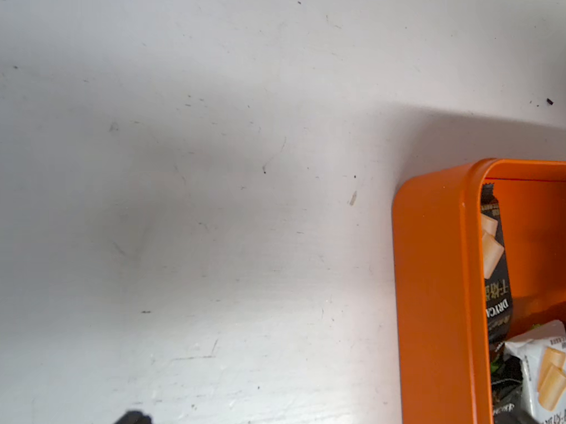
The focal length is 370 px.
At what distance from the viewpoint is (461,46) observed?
23.4cm

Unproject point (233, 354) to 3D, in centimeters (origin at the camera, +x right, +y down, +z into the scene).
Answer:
(-2.2, 6.1, 17.4)

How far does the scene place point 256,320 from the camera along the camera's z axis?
7.03 inches

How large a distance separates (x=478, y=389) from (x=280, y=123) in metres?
0.14

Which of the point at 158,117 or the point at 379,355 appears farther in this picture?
the point at 379,355

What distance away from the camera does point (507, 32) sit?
0.821 ft

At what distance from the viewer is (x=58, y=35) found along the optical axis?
0.537 ft

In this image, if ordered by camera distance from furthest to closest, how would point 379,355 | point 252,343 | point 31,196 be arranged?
point 379,355 → point 252,343 → point 31,196

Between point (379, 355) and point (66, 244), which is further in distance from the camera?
point (379, 355)

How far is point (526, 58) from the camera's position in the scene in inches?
10.03

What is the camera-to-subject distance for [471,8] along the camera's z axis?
24.0 centimetres

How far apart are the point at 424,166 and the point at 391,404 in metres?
0.13

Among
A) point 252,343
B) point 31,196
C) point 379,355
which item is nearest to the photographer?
point 31,196

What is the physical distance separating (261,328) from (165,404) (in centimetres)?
4.9

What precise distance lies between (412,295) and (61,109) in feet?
0.57

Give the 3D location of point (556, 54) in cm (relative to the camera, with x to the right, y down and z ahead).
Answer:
(21.3, -11.5, 26.7)

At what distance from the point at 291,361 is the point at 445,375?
7.2 cm

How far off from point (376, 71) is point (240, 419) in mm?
184

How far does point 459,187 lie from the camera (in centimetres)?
15.8

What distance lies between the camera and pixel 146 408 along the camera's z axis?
0.16m

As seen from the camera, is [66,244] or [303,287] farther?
[303,287]

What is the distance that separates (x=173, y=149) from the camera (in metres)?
0.17

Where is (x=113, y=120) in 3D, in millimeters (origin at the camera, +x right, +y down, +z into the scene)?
(-70, -36, 167)
